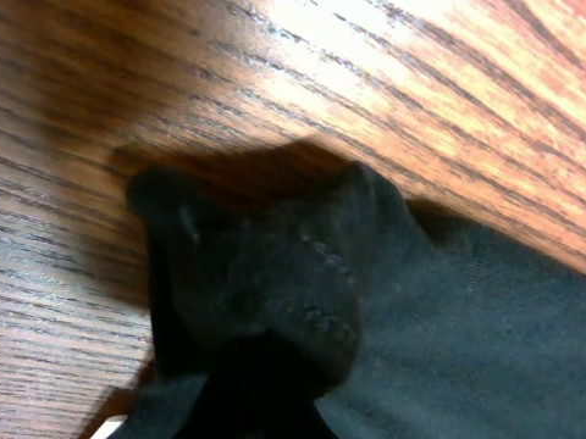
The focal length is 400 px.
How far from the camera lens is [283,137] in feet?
0.239

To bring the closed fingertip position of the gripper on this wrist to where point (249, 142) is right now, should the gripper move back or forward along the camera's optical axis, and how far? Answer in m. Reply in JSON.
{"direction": "back", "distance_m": 0.023}

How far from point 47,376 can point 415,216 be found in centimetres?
9.1

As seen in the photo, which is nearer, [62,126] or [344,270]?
[62,126]

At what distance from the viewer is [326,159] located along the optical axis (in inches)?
3.04

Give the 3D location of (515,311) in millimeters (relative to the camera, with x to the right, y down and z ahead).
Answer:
(61, 25, 113)

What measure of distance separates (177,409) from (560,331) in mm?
112

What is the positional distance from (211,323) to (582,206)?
0.305ft

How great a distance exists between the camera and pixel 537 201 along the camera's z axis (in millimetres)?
98

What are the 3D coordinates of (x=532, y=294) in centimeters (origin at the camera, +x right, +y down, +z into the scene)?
(6.4, 2.0, 11.2)

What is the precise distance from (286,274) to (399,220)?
2.7 centimetres

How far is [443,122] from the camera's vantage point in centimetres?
8.0

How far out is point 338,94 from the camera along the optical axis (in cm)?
7.1

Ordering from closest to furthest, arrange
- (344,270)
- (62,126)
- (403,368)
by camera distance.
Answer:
(62,126) < (344,270) < (403,368)

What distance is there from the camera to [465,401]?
0.133 metres

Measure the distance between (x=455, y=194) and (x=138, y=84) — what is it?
0.225 feet

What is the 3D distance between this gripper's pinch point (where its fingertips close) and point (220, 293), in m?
0.026

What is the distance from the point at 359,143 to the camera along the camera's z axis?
0.254 ft

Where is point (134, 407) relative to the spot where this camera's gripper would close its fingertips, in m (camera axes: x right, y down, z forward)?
(-0.031, 0.015, 0.003)

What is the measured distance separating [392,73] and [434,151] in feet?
0.064

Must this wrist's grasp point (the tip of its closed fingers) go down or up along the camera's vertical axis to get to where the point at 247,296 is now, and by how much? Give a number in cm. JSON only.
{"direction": "up", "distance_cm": 1.8}

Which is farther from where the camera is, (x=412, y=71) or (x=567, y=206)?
(x=567, y=206)

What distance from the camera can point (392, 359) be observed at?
4.37 inches

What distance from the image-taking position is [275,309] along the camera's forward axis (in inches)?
3.21

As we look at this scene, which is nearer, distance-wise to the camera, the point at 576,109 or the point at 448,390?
the point at 576,109

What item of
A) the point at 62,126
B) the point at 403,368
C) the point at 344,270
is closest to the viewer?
the point at 62,126

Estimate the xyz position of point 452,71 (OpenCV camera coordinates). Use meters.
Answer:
(0.029, -0.027, 0.075)
